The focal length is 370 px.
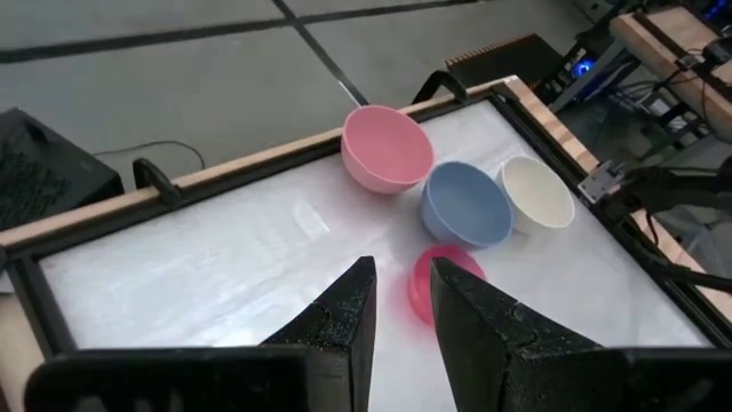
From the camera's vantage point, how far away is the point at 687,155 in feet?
8.595

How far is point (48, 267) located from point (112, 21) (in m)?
1.911

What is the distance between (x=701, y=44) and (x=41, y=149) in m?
3.062

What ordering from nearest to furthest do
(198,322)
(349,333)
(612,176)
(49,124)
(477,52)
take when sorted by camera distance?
(349,333), (198,322), (612,176), (49,124), (477,52)

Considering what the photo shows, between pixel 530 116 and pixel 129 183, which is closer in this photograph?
pixel 530 116

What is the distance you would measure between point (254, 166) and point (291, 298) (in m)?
0.198

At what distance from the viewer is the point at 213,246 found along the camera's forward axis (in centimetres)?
46.0

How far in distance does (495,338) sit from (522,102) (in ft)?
3.338

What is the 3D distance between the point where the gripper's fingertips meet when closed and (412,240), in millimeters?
482

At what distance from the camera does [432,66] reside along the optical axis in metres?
2.727

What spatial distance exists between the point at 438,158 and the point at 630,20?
6.416ft

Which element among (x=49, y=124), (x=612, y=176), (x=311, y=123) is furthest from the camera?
(x=311, y=123)

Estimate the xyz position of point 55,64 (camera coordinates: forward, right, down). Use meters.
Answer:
(1.525, -1.307, -0.606)

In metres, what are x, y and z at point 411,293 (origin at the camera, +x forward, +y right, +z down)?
(0.530, 0.060, 0.119)

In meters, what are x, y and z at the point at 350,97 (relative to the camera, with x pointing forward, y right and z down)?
(2.152, -0.109, -0.653)

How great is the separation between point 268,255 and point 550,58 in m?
3.993

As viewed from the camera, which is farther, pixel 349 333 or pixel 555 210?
pixel 555 210

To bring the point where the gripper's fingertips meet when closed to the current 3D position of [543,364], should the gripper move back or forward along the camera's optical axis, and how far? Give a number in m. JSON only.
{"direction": "back", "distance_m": 0.060}

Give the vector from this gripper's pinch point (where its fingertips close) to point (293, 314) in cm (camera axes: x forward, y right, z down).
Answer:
(34.6, -10.4, 10.9)

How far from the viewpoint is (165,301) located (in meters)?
0.408

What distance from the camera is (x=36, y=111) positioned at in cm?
139.2

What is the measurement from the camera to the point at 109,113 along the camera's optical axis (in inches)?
59.10

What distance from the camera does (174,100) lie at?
1.661 m

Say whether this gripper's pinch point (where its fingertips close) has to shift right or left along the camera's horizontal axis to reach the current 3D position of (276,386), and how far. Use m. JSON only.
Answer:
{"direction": "left", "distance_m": 0.019}

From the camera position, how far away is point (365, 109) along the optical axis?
0.590 meters

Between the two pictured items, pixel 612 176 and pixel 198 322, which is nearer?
pixel 198 322

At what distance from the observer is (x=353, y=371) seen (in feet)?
0.213
